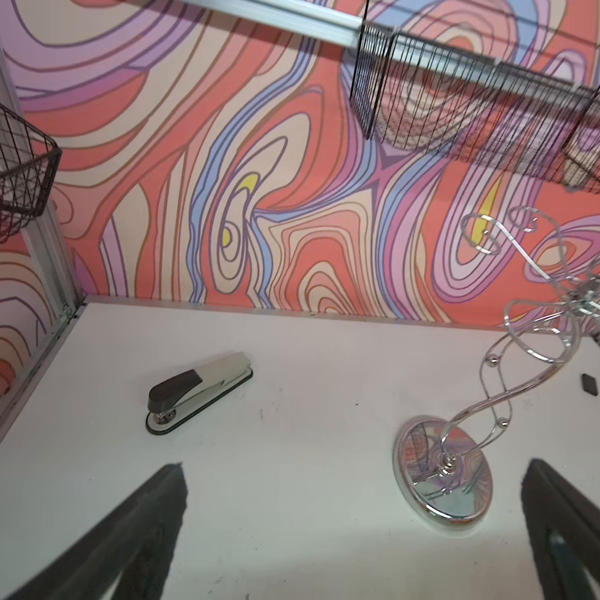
Distance from the jaw tips to the stapler along the approach axis? Reply in plain English.
=> 11.7 inches forward.
Tell me the sideways offset of the stapler relative to the end effector. Reply in plain English.
=> For the stapler: 8.2 inches to the left.
